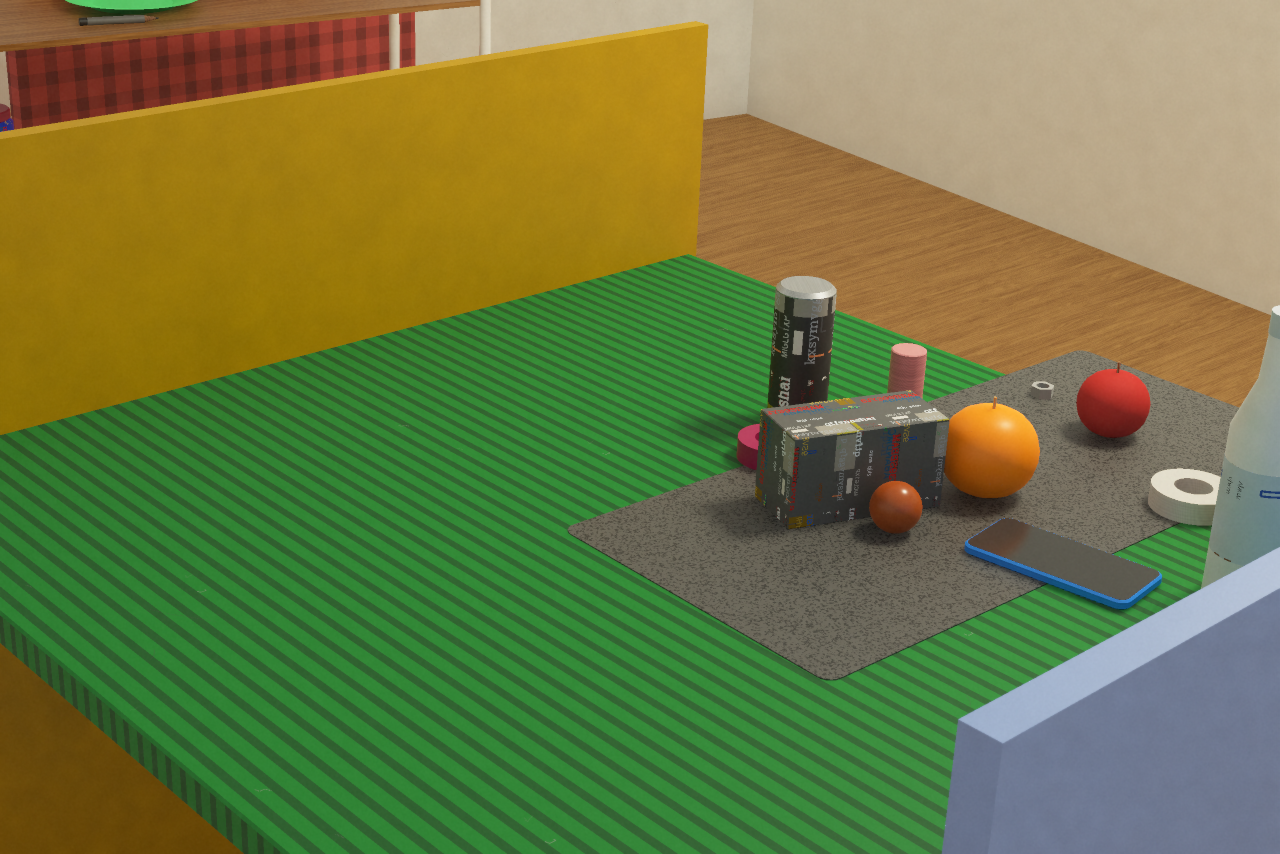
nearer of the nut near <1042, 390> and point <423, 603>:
point <423, 603>
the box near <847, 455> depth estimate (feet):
5.1
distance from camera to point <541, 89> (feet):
6.4
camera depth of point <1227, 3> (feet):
13.7
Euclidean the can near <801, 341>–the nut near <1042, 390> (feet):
0.9
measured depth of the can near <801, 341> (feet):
5.6
